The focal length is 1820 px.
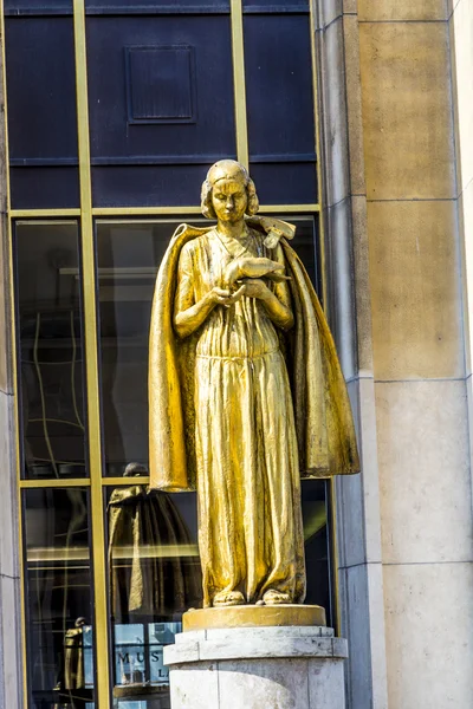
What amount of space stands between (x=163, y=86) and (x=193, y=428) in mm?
4092

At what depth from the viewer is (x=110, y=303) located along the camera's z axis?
14016 millimetres

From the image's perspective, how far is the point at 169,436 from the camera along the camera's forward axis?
1106cm

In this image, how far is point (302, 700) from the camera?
1038 centimetres

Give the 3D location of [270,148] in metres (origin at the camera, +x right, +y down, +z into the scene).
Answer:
(0.27, -1.63, 14.38)

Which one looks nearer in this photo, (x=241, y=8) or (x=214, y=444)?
(x=214, y=444)

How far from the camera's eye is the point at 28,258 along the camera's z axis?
1409 cm

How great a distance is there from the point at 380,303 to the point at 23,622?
3611 millimetres

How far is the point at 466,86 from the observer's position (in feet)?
45.3

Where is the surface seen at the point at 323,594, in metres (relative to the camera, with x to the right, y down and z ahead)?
(0.66, 1.82, 13.76)

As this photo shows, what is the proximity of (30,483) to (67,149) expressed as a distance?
2.66 m

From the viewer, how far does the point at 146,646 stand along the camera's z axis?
13.6 m

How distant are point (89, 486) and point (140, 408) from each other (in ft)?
2.34

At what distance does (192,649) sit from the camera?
10.5m

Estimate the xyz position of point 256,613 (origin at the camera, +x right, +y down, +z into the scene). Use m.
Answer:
(0.11, 1.51, 10.56)

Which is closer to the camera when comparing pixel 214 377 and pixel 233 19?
pixel 214 377

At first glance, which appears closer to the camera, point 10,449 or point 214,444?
point 214,444

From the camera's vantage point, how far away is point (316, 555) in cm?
1379

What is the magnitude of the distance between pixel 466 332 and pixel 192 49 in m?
3.15

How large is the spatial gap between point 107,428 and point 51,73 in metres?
2.87

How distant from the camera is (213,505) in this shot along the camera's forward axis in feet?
35.8
